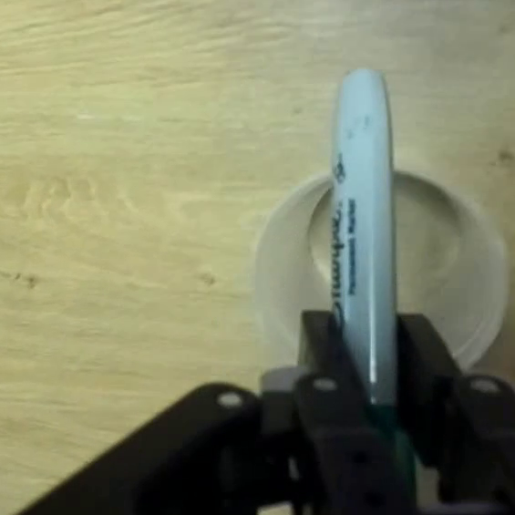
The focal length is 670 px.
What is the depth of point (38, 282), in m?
0.438
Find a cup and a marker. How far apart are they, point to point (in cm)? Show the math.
Cup: pixel (468, 286), depth ≈ 33.6 cm
Marker: pixel (365, 213), depth ≈ 16.0 cm
Difference across the image ≈ 8.8 cm
Depth difference = 33.6 − 16.0 = 17.6 cm
Distance = √(difference across the image² + depth difference²) = √(8.8² + 17.6²) = 19.7 cm
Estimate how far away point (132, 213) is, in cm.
40.1
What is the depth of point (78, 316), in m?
0.440
